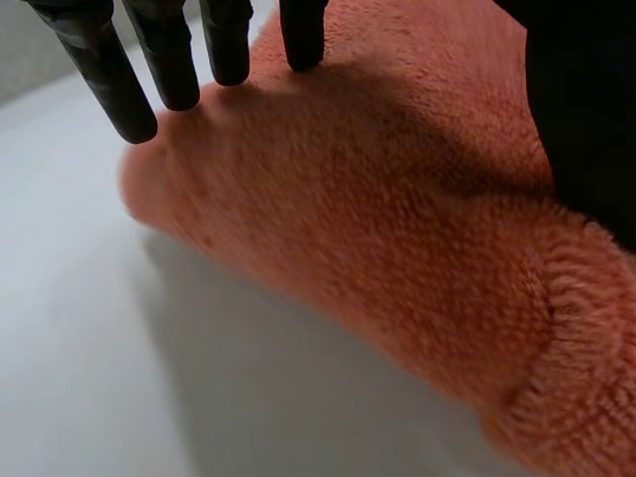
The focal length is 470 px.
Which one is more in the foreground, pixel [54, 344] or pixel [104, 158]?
pixel [54, 344]
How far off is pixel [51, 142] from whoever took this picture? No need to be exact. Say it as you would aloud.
four hundred seventy-eight millimetres
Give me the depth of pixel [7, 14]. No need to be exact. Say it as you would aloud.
five hundred forty-three millimetres
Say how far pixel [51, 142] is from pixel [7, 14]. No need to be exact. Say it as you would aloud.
one hundred ninety-six millimetres
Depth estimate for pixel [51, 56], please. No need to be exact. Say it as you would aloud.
five hundred eighty-one millimetres
